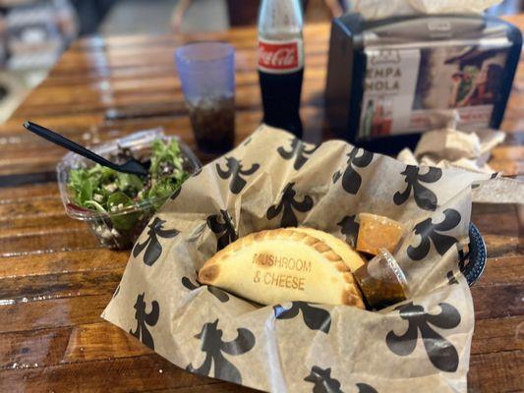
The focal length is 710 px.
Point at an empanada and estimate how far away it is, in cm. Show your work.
Position in the image: (283, 269)
Edges: (206, 261), (354, 279)
Size in the image = sqrt((354 - 206)^2 + (279 - 261)^2) = 149 px
True size ≈ 14.2 cm
Distance = focal length * true size / size in the image = 710 * 14.2 / 149 = 67.7 cm
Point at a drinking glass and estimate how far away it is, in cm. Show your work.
Position in the image: (209, 92)
Edges: (202, 42), (217, 152)
Size in the image = sqrt((217 - 202)^2 + (152 - 42)^2) = 111 px
True size ≈ 14.2 cm
Distance = focal length * true size / size in the image = 710 * 14.2 / 111 = 90.8 cm
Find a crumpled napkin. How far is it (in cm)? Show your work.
Position in the image: (454, 149)
Edges: (398, 153), (503, 140)
Size in the image = sqrt((503 - 398)^2 + (153 - 140)^2) = 106 px
True size ≈ 12.7 cm
Distance = focal length * true size / size in the image = 710 * 12.7 / 106 = 85.1 cm
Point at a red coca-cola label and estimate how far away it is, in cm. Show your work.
Position in the image: (280, 56)
Edges: (259, 56), (301, 55)
Size in the image = sqrt((301 - 259)^2 + (56 - 55)^2) = 42 px
True size ≈ 5.1 cm
Distance = focal length * true size / size in the image = 710 * 5.1 / 42 = 86.2 cm
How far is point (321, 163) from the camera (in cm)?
75.6
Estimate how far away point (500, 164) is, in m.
0.877
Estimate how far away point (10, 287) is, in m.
0.741
